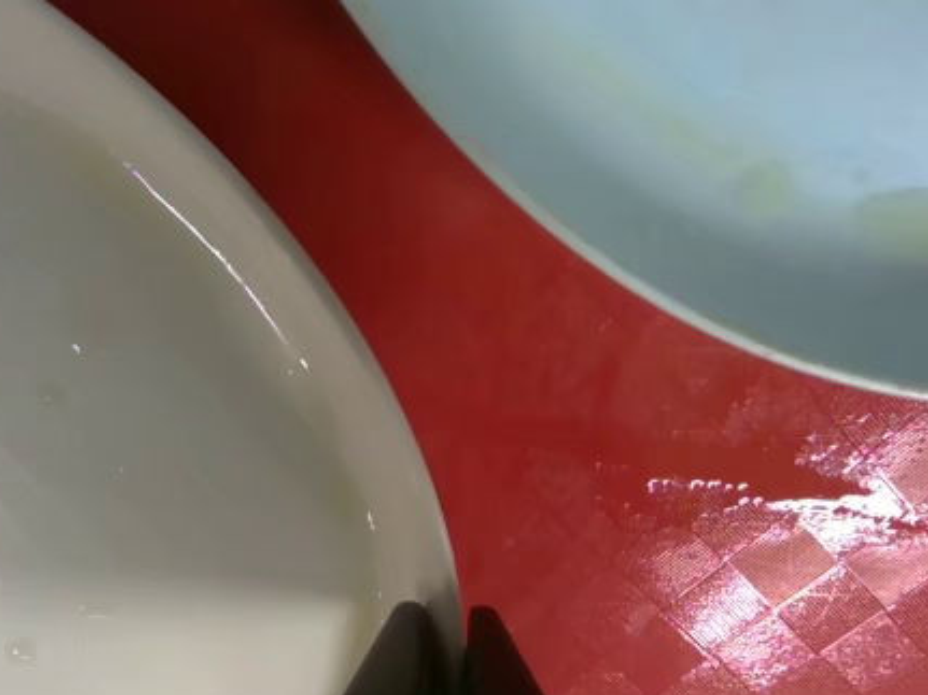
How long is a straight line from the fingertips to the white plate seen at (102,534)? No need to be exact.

Approx. 51mm.

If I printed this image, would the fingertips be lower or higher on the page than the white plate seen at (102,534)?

Lower.

